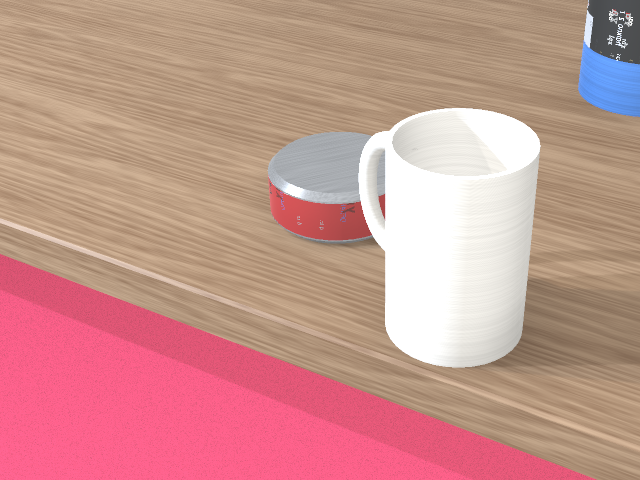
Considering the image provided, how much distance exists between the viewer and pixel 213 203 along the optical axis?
2.092 ft

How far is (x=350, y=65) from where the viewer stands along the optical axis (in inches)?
32.02

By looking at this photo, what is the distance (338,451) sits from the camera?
1610 millimetres

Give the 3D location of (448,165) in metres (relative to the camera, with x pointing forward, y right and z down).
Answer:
(0.512, 0.066, -0.038)

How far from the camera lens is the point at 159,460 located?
160.6 centimetres

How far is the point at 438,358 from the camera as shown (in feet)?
1.627

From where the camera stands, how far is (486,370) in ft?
1.621

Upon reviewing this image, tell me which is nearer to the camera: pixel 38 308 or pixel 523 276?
pixel 523 276

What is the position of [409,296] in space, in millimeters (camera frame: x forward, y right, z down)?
(486, 44, 27)

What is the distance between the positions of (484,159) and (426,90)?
273 mm

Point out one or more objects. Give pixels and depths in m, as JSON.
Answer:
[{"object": "mug", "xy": [454, 231], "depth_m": 0.453}]

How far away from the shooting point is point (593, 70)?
72.7 centimetres

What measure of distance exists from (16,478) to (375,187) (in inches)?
48.53

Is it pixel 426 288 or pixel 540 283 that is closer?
pixel 426 288

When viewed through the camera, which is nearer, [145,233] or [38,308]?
[145,233]

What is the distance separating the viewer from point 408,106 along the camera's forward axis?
746 mm

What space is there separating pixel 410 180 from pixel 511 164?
2.77 inches

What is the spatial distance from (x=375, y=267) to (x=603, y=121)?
0.245m
